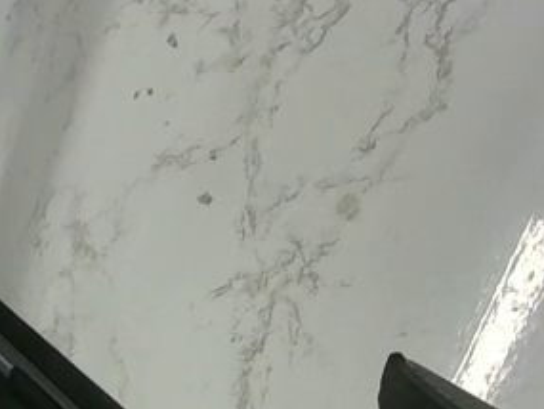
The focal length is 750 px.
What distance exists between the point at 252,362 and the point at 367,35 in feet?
0.57

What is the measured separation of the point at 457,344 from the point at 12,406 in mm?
314

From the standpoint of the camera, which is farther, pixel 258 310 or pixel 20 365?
pixel 20 365

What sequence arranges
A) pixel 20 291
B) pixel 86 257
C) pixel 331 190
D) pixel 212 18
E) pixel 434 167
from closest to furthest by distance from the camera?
pixel 434 167, pixel 331 190, pixel 212 18, pixel 86 257, pixel 20 291

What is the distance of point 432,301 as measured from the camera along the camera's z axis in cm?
34.1

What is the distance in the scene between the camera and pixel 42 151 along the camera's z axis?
20.66 inches

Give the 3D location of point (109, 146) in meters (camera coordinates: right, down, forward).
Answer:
(-0.106, -0.038, 0.483)

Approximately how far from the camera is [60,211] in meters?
0.51

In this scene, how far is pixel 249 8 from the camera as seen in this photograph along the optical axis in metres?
0.43

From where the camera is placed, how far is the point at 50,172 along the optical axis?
0.52 metres

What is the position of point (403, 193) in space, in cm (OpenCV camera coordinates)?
(6.0, -0.4, 35.7)

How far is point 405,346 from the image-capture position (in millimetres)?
345

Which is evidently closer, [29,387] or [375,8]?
[375,8]

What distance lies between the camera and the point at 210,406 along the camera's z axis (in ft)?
1.33

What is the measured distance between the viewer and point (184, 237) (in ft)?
1.42

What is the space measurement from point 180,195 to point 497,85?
186 mm

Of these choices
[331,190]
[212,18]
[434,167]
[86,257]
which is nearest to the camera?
[434,167]

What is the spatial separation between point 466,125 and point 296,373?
0.469 ft

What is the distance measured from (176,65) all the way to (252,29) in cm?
5.8

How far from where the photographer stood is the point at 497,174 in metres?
0.33

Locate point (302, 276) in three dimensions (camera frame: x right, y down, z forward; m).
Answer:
(0.015, 0.037, 0.382)

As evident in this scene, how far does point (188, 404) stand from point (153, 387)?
0.03 m

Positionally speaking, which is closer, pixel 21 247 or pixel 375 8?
pixel 375 8
